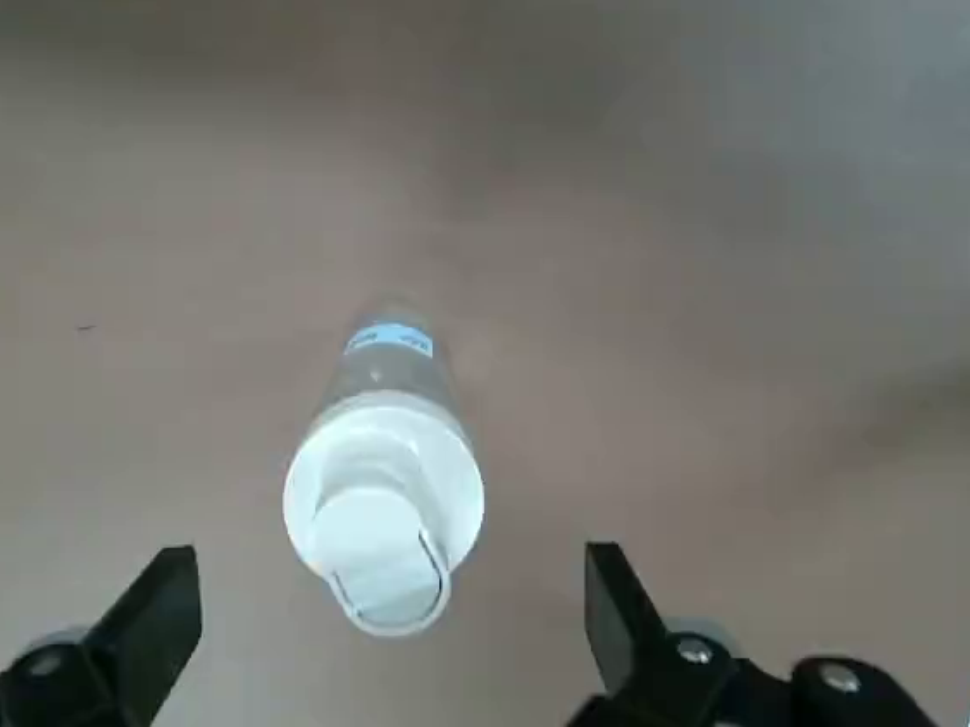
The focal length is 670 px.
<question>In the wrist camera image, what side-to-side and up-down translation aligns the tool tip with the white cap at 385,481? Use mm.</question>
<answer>Left by 4 mm; up by 12 mm.</answer>
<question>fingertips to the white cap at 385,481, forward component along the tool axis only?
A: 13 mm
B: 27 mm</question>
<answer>A</answer>
